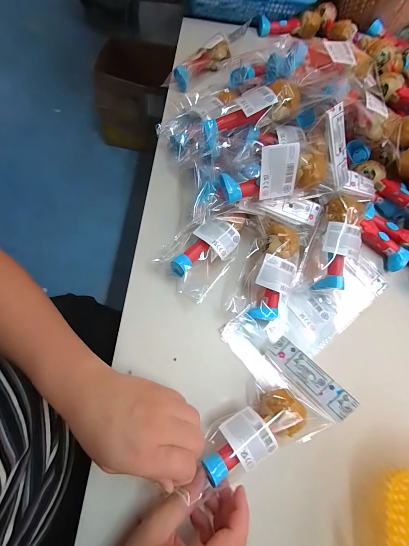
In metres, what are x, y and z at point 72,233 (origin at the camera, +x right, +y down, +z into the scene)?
(-0.702, -0.211, 1.304)

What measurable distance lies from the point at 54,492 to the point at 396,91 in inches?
29.96

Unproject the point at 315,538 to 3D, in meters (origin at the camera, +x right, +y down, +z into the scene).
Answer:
(0.115, 0.281, 0.304)

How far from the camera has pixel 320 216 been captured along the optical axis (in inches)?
14.49

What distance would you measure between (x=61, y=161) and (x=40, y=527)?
1418 mm

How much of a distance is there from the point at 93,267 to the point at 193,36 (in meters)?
1.02

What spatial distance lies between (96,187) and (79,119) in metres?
0.61

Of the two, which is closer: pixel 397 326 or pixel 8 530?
pixel 8 530

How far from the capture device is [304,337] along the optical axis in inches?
13.93

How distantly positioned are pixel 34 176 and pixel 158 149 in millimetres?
1204

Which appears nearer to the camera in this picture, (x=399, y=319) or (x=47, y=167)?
(x=399, y=319)

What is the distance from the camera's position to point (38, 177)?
126.6 centimetres

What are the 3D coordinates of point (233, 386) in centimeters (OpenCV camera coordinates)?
(3.3, 13.6, 32.9)

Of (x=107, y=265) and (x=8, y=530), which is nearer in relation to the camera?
(x=8, y=530)

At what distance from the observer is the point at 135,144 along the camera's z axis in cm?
132.6

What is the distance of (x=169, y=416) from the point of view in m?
0.23

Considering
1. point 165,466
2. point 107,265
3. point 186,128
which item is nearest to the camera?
point 165,466

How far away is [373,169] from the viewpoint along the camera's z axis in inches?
16.20

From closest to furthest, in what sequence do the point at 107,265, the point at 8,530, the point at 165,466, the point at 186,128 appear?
1. the point at 165,466
2. the point at 8,530
3. the point at 186,128
4. the point at 107,265

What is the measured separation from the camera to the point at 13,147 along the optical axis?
1.18 metres

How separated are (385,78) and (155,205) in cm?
43.2

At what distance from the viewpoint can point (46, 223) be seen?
51.62 inches

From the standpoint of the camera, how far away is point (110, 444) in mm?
209
